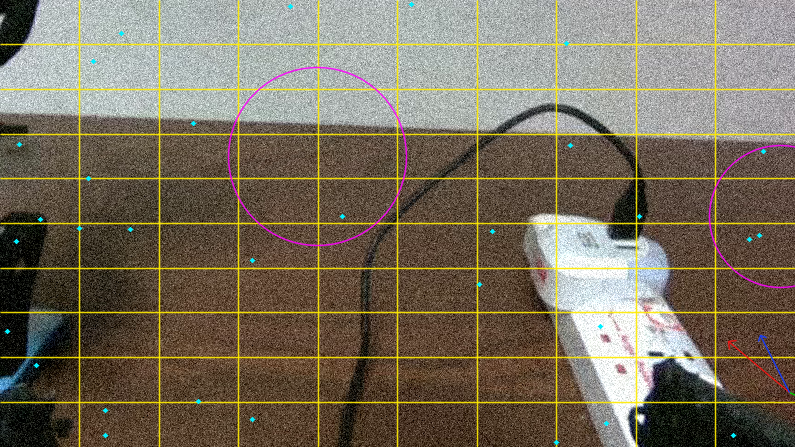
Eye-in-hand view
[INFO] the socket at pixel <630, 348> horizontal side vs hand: right
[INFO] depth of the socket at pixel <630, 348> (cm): 30
